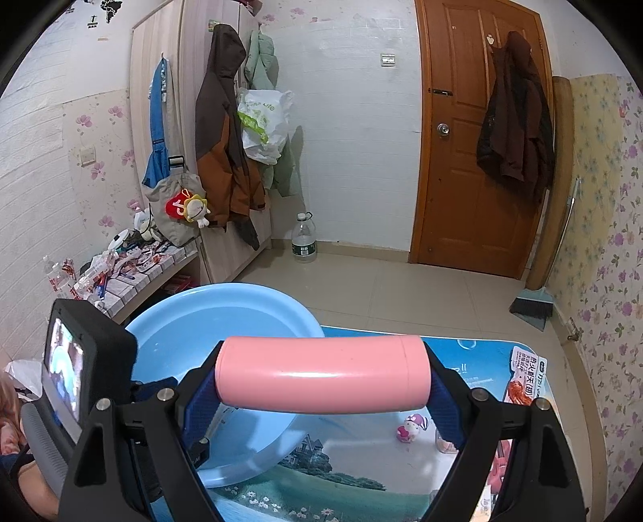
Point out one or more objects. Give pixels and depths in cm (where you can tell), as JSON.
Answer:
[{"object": "broom", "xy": [531, 305], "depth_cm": 100.0}, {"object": "pink cylindrical bottle", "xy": [322, 374], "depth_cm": 8.7}, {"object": "basin", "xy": [225, 305], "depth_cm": 29.8}, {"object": "cluttered shelf", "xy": [133, 265], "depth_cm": 77.8}, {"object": "small jar", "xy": [444, 442]}, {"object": "printed table mat", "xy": [362, 462], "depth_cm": 19.3}]

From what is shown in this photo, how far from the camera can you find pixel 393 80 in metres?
0.992

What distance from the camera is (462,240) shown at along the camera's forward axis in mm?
1360

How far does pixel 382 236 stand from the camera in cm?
153.8

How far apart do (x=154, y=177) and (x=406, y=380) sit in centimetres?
111.0

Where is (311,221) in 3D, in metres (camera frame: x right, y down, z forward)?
(-0.070, -0.350, 1.564)

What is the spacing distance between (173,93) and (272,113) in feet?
1.474

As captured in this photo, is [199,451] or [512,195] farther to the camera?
[512,195]

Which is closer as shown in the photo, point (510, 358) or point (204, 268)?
point (510, 358)

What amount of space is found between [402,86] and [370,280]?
115.6 centimetres

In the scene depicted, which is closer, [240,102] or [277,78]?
[240,102]

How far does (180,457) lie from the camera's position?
4.2cm

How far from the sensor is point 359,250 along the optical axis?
1617 millimetres

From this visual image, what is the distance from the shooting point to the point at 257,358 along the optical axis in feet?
0.300

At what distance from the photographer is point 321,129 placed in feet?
4.162

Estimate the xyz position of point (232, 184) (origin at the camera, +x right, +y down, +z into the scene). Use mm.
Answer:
(-376, -384, 935)

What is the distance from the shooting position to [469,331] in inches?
40.46

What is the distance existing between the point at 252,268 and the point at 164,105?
112.9cm
